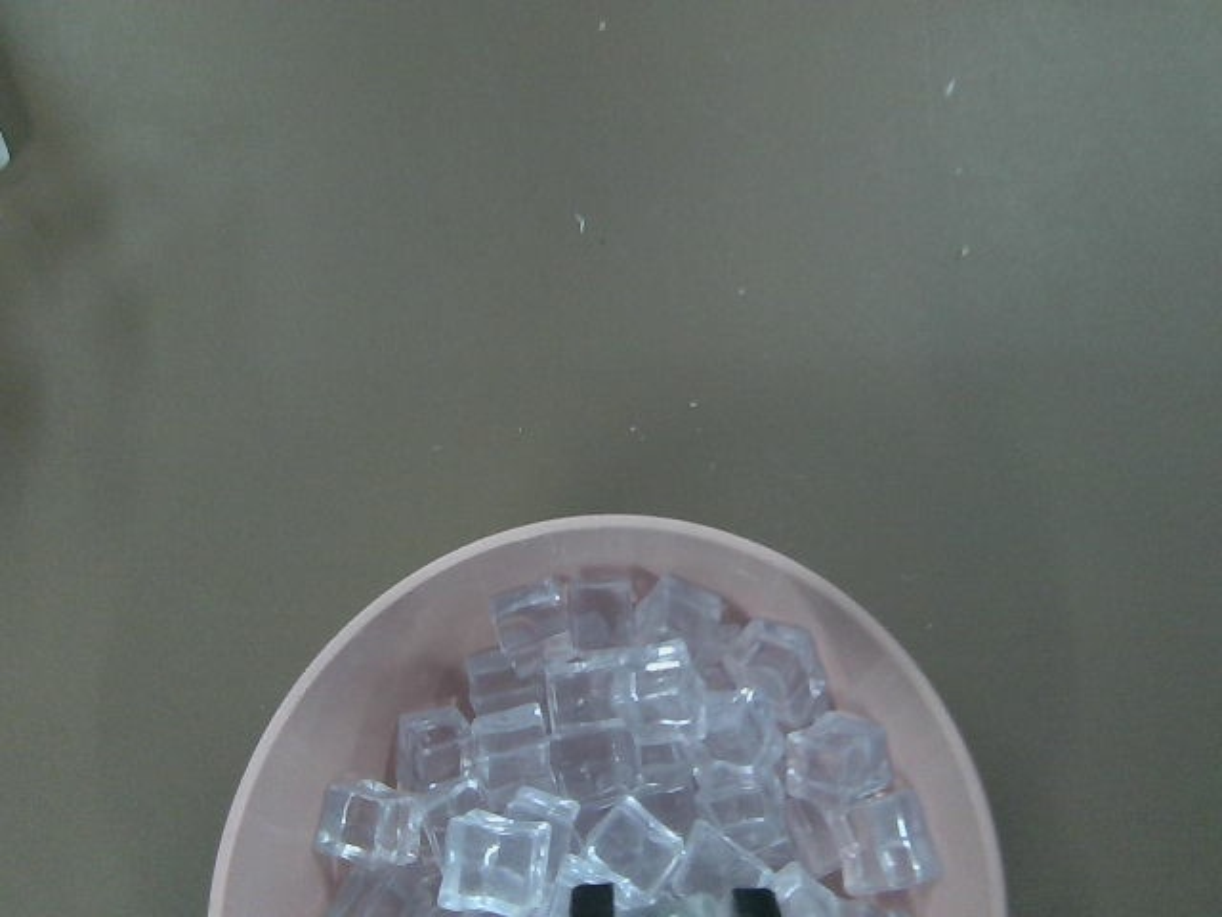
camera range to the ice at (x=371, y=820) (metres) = 0.266
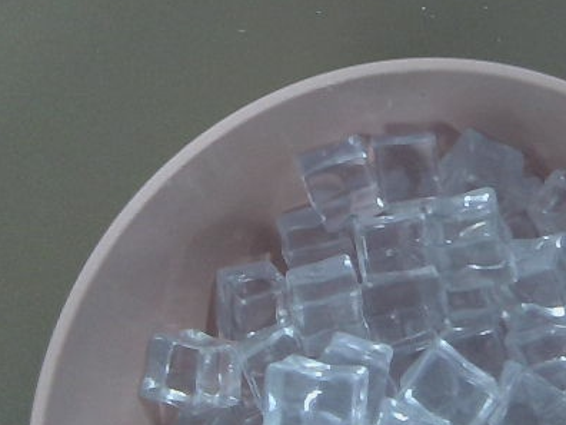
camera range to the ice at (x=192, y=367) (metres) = 0.210
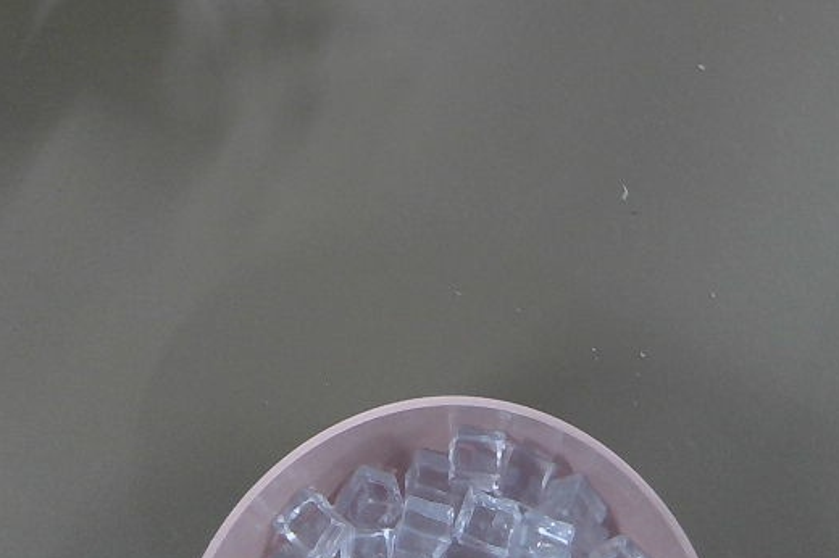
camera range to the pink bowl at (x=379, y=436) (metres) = 0.314
